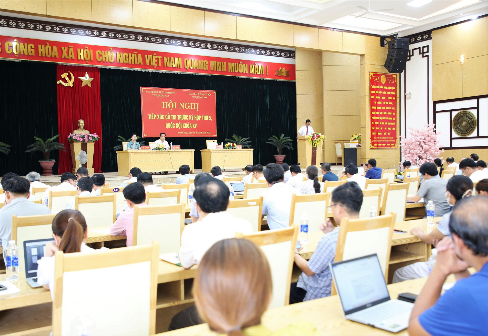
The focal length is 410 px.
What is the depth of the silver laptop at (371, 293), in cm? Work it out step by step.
Edge pixels: (370, 254), (394, 332)
Physical size ≈ 29.9 cm
Apparent size = √((394 − 370)² + (332 − 254)²) = 82 px
Depth = focal length × physical size ÷ apparent size = 410 × 29.9 ÷ 82 = 149.5 cm
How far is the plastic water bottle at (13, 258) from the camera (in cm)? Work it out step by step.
Edge pixels: (11, 240), (12, 282)
Physical size ≈ 23.0 cm
Apparent size = √((12 − 11)² + (282 − 240)²) = 42 px
Depth = focal length × physical size ÷ apparent size = 410 × 23.0 ÷ 42 = 224.5 cm
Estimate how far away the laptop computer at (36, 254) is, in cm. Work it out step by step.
Edge pixels: (37, 239), (40, 286)
Physical size ≈ 24.2 cm
Apparent size = √((40 − 37)² + (286 − 239)²) = 47 px
Depth = focal length × physical size ÷ apparent size = 410 × 24.2 ÷ 47 = 211.1 cm
